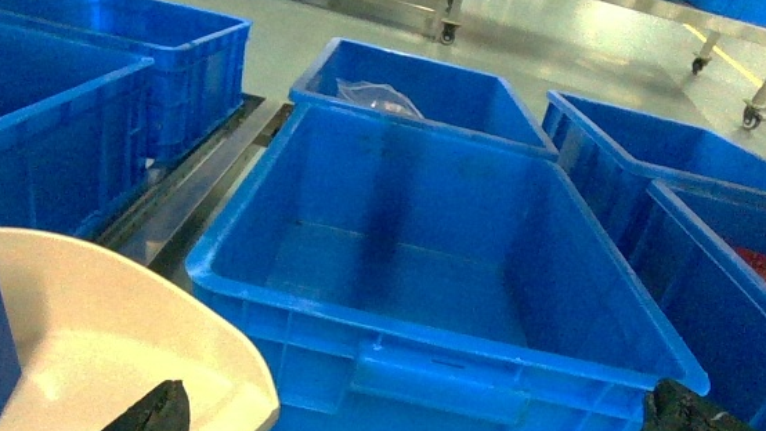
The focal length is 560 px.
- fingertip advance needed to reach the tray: 141 millimeters.
